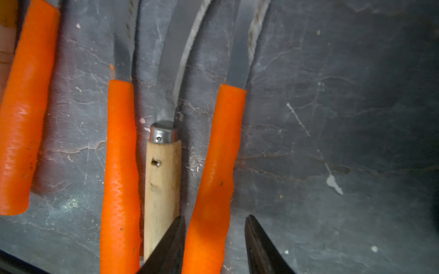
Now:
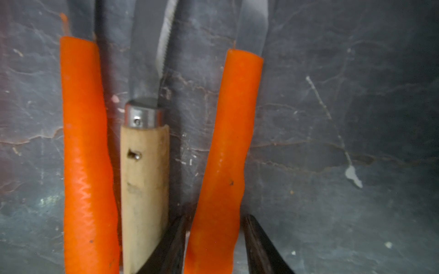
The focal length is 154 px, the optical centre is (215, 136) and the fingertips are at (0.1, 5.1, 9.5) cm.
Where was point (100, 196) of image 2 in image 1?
[128, 194]
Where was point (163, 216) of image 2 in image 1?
[175, 211]
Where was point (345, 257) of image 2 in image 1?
[334, 258]
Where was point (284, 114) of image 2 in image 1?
[270, 132]
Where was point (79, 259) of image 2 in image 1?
[111, 243]
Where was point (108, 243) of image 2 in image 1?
[133, 232]
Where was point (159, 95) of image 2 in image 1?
[175, 118]
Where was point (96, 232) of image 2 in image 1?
[125, 222]
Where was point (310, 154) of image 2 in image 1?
[295, 165]
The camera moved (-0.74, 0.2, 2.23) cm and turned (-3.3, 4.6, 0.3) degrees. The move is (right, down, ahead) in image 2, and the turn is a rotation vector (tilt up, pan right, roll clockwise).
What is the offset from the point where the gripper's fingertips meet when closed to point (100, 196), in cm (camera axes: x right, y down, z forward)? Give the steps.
In image 1: (128, 194)
Lens distortion: small
Without the rotation = (128, 194) rotated by (3.3, -4.6, -0.3) degrees = (113, 187)
Shift in x = 113 - 100 = 13 px
Pixels from centre = 113 - 215 = -102 px
Depth = (focal length · move right - pixels from centre · move ahead) / shift = (154 · (-0.74) - (-102) · 2.23) / 13 = (-113.96 - (-227.46)) / 13 = 113.5 / 13 = 8.7 cm
Right of the camera ≈ -6.6 cm
Down from the camera ≈ 3.1 cm
From the fingertips = (right, down, depth) - fingertips = (-6.6, 3.1, 8.7) - (0.1, 5.1, 9.5) = (-6.7, -2.0, -0.8) cm
Between the fingers? no
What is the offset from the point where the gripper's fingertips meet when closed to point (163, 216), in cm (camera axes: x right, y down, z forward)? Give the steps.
In image 1: (175, 211)
Lens distortion: small
Without the rotation = (175, 211) rotated by (3.3, -4.6, -0.3) degrees = (163, 202)
Shift in y = 202 - 216 = -14 px
Pixels from centre = 202 - 136 = 66 px
Depth = (focal length · move down - pixels from centre · move ahead) / shift = (154 · 0.2 - 66 · 2.23) / (-14) = (30.8 - 147.18) / (-14) = -116.38 / (-14) = 8.3 cm
Right of the camera ≈ -2.8 cm
Down from the camera ≈ 4.0 cm
From the fingertips = (right, down, depth) - fingertips = (-2.8, 4.0, 8.3) - (0.1, 5.1, 9.5) = (-2.9, -1.1, -1.2) cm
Between the fingers? maybe
